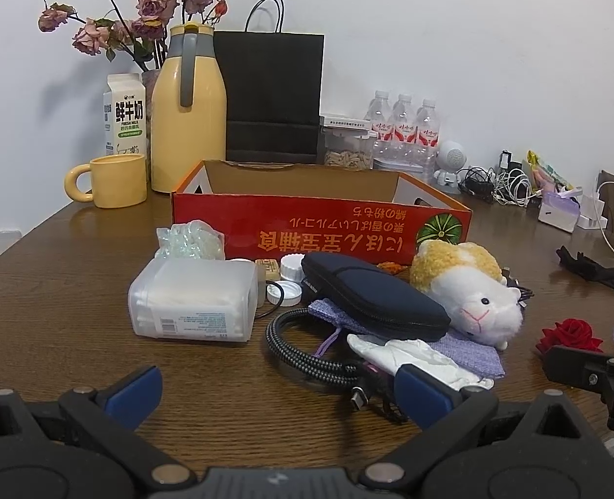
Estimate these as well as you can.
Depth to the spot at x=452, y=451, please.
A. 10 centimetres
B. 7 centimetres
B

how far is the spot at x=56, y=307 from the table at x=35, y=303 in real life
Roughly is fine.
3 centimetres

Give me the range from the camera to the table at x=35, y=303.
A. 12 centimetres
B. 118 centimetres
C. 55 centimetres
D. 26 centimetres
D

